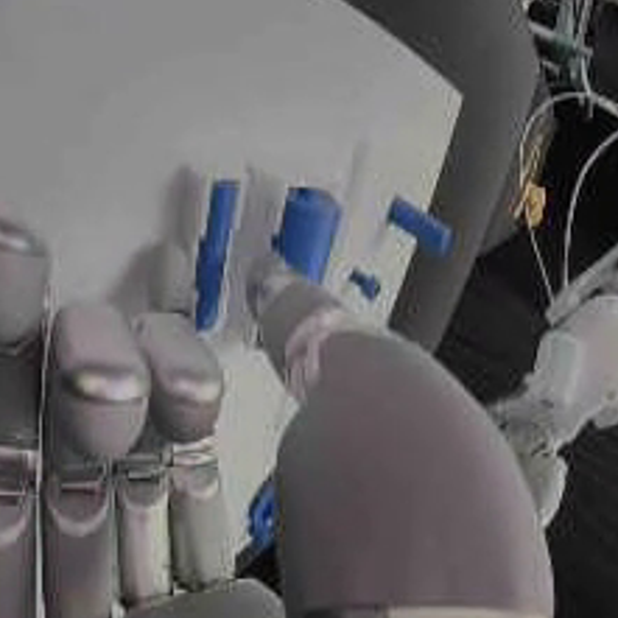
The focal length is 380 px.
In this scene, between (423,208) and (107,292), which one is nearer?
(107,292)

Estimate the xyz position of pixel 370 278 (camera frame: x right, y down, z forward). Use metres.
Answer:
(0.040, -0.016, 0.246)

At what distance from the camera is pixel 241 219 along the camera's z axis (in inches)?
6.28

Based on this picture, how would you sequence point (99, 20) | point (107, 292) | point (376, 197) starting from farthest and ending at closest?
point (376, 197), point (107, 292), point (99, 20)

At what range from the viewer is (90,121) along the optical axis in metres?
0.094

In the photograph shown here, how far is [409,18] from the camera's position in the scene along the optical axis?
202 millimetres

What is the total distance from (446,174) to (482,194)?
0.700 feet

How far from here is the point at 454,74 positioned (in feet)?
0.925

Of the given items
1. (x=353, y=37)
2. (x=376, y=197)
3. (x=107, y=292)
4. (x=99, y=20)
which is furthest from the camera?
(x=376, y=197)

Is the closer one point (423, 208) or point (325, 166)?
point (325, 166)

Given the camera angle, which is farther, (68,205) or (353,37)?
(353,37)

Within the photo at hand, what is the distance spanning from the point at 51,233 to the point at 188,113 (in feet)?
0.185

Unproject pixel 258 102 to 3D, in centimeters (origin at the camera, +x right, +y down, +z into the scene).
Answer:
(-1.8, -6.6, 14.2)

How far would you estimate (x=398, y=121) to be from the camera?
0.233 m

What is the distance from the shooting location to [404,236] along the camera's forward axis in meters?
0.324

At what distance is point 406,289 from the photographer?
1.341 ft

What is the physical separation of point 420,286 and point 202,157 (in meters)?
0.366

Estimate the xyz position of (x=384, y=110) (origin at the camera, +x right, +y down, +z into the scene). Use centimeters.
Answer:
(4.7, -9.4, 21.5)

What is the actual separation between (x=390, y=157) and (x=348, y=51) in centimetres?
8.1

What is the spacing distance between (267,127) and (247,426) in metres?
0.156

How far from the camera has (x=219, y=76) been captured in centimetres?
12.3

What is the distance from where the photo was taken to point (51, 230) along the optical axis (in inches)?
3.75

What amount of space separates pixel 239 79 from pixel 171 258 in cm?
6.0
